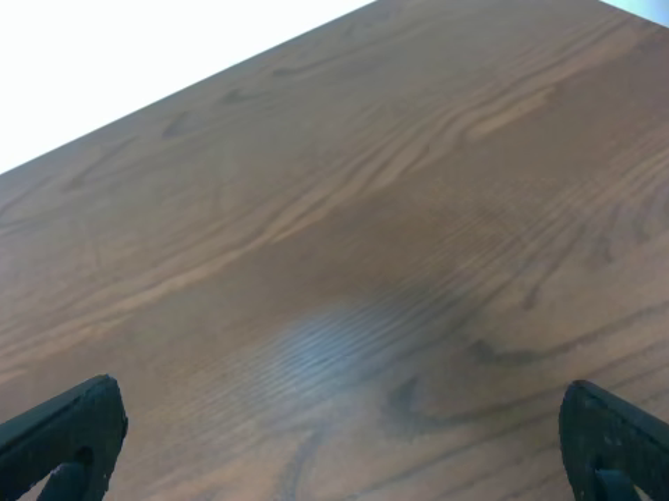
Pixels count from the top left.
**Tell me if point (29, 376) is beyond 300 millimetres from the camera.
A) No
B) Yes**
B)

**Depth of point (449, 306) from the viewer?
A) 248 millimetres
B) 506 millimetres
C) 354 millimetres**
C)

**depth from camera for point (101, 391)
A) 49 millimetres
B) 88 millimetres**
B)

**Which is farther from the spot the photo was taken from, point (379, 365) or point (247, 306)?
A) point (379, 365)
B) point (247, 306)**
B)

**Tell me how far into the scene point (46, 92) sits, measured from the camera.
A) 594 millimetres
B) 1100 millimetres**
A)

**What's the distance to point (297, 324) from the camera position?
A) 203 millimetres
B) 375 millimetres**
B)

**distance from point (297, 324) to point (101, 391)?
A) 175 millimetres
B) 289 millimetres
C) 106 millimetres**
B)

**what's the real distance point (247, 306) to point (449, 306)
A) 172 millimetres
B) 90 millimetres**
A)

